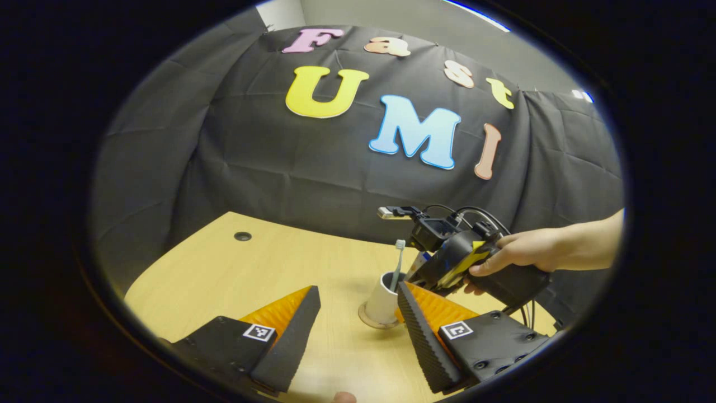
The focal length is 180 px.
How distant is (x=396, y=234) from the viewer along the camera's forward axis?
32.41 inches

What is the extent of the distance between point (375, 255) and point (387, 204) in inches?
10.64

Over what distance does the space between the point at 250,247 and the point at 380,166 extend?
61.6 cm

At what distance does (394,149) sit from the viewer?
74.0cm

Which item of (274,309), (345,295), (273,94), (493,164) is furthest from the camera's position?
(493,164)

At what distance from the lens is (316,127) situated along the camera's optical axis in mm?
681

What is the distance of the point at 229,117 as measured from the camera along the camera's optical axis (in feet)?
1.973

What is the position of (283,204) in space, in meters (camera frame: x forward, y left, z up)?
(0.734, 0.327, 0.020)

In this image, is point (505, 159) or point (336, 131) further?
point (505, 159)

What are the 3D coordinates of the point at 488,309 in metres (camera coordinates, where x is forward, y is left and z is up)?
(0.364, -0.415, -0.366)

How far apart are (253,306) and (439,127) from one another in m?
1.022

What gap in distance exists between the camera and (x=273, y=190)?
0.716 metres

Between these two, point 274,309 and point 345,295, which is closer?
point 274,309

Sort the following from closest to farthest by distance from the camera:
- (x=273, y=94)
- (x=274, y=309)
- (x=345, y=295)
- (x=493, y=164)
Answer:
(x=274, y=309) → (x=345, y=295) → (x=273, y=94) → (x=493, y=164)

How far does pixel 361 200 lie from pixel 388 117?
1.468ft

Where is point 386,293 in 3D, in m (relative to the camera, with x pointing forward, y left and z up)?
(0.286, -0.052, -0.175)

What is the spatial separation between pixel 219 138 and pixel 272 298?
845 millimetres

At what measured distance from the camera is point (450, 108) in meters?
0.714

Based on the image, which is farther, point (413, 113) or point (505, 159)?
point (505, 159)

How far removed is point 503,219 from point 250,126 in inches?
61.53

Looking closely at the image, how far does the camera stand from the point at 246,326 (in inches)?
2.41

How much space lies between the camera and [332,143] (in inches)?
27.81

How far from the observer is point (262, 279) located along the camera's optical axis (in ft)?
1.170
